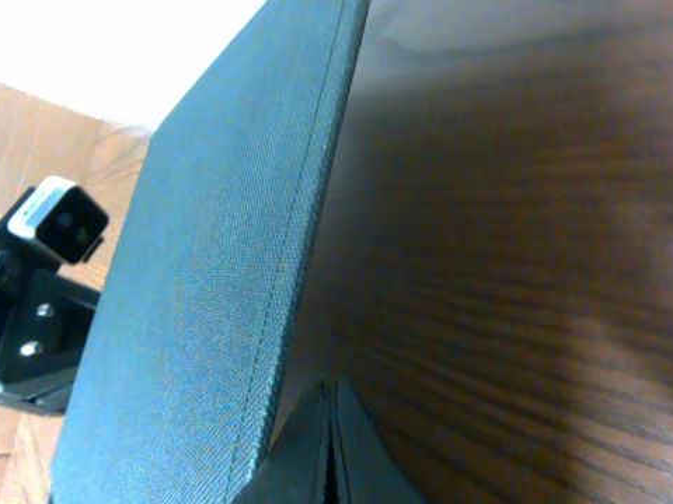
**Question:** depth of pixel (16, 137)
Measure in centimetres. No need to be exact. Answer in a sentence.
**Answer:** The estimated depth of pixel (16, 137) from the camera is 70 centimetres.

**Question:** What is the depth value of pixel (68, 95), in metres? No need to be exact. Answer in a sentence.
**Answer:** The z-distance from the camera to pixel (68, 95) is 0.73 metres.

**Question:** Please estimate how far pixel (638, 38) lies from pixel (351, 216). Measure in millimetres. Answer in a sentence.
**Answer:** In the real scene, pixel (638, 38) and pixel (351, 216) are separated by 128 millimetres, point to point.

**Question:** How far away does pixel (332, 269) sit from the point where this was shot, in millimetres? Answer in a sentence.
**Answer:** Relative to the camera, pixel (332, 269) sits at a depth of 224 millimetres.

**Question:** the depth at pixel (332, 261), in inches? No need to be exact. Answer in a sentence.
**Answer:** In camera coordinates, pixel (332, 261) has a depth of 9 inches.

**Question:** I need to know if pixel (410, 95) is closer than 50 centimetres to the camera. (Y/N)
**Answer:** Y

